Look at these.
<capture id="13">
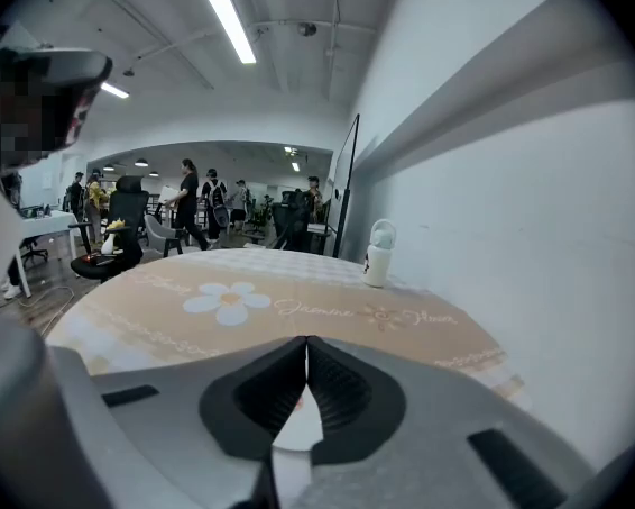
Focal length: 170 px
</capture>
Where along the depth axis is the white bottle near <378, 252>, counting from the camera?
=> 0.5 m
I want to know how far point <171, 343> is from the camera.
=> 0.2 m
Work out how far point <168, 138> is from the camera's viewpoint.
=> 2.5 m
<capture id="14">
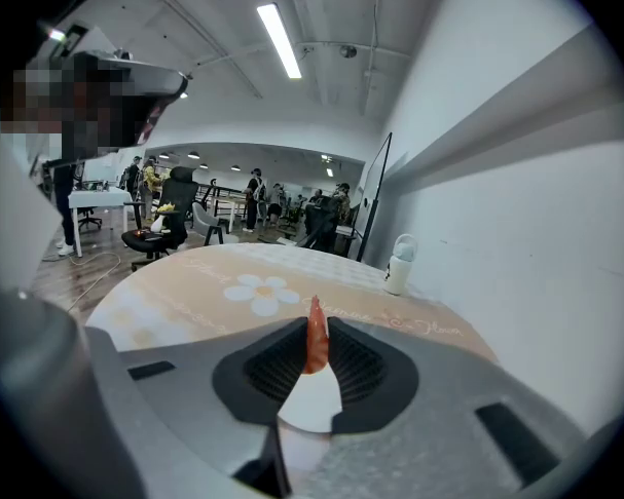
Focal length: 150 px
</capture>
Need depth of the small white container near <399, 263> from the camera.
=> 0.5 m
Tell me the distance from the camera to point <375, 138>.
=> 2.5 m
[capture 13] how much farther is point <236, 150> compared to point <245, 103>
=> 1.6 m
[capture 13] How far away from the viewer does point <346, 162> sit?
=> 1.3 m
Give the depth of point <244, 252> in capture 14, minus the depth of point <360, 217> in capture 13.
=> -1.3 m
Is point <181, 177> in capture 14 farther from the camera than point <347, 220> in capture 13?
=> no
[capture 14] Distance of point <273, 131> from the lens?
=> 2.8 m
